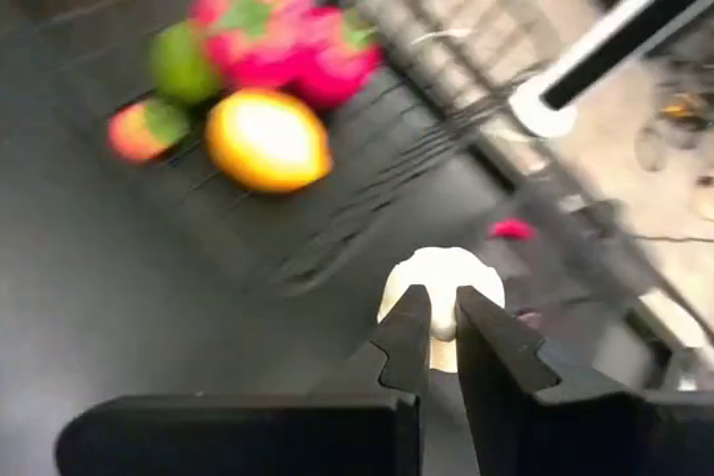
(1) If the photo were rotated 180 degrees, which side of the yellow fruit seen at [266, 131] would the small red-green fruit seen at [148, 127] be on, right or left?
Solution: right
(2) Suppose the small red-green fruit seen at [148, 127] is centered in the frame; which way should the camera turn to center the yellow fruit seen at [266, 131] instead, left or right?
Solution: right
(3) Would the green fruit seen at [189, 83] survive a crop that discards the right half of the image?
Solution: yes
